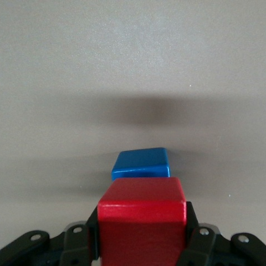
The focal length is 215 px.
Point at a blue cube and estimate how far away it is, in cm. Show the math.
Pixel: (142, 164)
Endpoints: (114, 165), (169, 162)
Size in pixels = √((169 - 114)² + (165 - 162)²) = 55 px
True size ≈ 4.9 cm
Depth = focal length · true size / size in pixels = 215 · 4.9 / 55 = 19.2 cm
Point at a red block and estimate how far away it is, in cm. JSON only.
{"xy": [142, 218], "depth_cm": 12.5}
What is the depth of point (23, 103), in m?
0.210
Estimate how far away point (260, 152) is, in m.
0.234
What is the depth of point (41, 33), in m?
0.195
